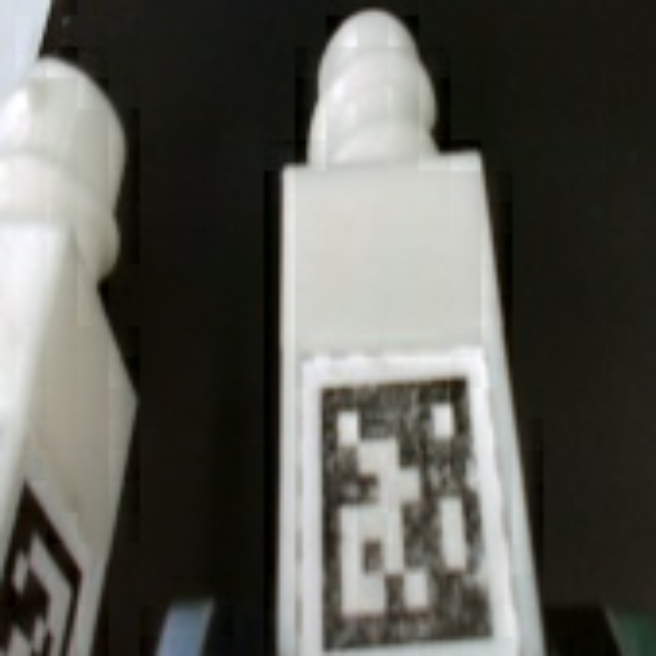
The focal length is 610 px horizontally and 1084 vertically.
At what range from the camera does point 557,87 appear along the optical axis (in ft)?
0.43

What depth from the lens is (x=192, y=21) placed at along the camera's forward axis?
0.475 ft

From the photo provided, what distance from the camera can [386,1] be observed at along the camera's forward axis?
0.14 meters

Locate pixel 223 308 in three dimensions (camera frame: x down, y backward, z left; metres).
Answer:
(-0.002, -0.118, 0.020)

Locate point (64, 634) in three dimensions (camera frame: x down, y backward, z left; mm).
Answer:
(22, -82, 34)

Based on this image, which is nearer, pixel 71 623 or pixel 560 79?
pixel 71 623

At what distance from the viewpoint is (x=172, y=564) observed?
103 mm

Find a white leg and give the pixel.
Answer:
[397, 359]

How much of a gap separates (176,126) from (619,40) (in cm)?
9.8

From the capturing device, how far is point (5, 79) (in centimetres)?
14.4

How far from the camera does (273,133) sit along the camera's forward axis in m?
0.13

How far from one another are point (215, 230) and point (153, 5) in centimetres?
4.4

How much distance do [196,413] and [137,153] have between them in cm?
4.0

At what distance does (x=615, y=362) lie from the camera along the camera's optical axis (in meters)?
0.11

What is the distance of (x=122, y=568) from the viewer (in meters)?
0.10

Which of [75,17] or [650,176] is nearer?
[650,176]

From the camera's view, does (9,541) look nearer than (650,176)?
Yes
